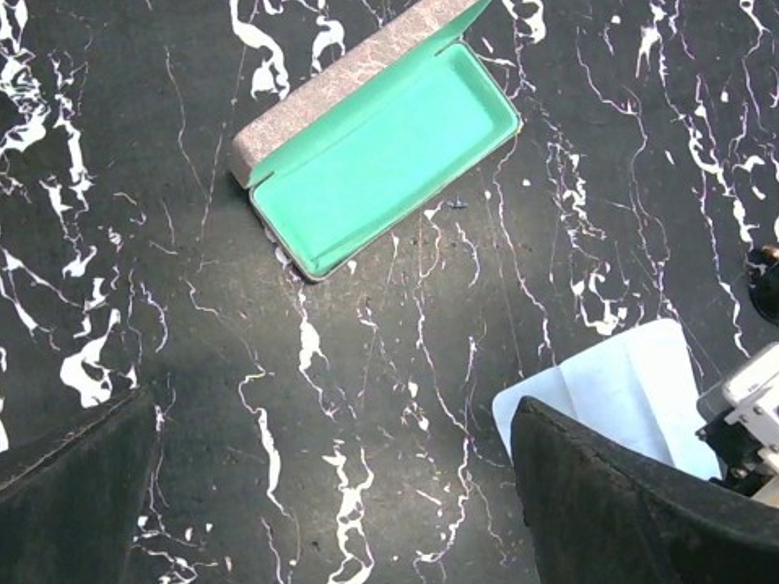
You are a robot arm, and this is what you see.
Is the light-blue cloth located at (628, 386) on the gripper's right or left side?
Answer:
Right.
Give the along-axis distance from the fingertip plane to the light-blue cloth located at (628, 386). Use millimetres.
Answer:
~152 mm.
